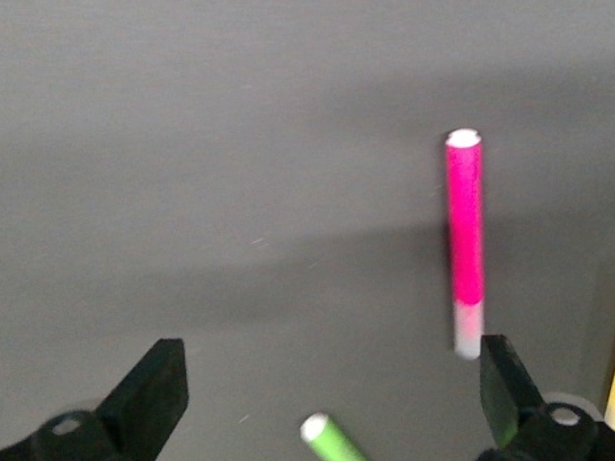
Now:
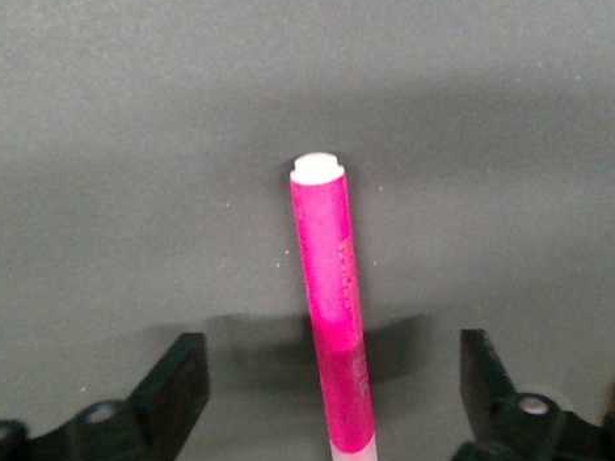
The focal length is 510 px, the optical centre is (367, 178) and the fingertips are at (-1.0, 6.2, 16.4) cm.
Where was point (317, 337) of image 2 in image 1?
[453, 242]
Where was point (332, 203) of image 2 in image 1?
[472, 158]
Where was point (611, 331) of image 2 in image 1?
out of view
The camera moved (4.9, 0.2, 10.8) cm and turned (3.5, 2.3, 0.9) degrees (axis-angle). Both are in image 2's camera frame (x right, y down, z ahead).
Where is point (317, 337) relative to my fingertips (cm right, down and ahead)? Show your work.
Same point in image 1: (453, 242)
Lens distortion: small
With the camera's turn undone = (453, 242) rotated by (-3.5, -2.3, -0.9) degrees = (434, 272)
Disparity in x = 434 - 317 = 117 px
Pixels from centre = 434 - 367 = 67 px
Depth = (focal length × move right - pixels from centre × move ahead) / disparity = (510 × 4.9 - 67 × 10.8) / 117 = (2499 - 723.6) / 117 = 1775.4 / 117 = 15.2 cm
Right of the camera = (x - centre x) × depth / focal length = (317 - 367) × 15.2 / 510 = -1.5 cm
Down from the camera = (y - centre y) × depth / focal length = (337 - 178) × 15.2 / 510 = 4.7 cm
Offset = (right, down, depth) - fingertips = (-1.5, 4.7, 15.2) - (-1.0, 6.2, 16.4) = (-0.5, -1.5, -1.2) cm
Would the fingertips close on that exact spot? maybe
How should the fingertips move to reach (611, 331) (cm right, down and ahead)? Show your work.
Same point in image 1: out of view, so can't triangulate
Depth by eye ≈ 17.5 cm
Right of the camera = (x - centre x) × depth / focal length = (611 - 367) × 17.5 / 510 = 8.4 cm
Down from the camera = (y - centre y) × depth / focal length = (331 - 178) × 17.5 / 510 = 5.2 cm
Offset = (right, down, depth) - fingertips = (8.4, 5.2, 17.5) - (-1.0, 6.2, 16.4) = (9.4, -1.0, 1.1) cm
Would the fingertips close on that exact spot? no
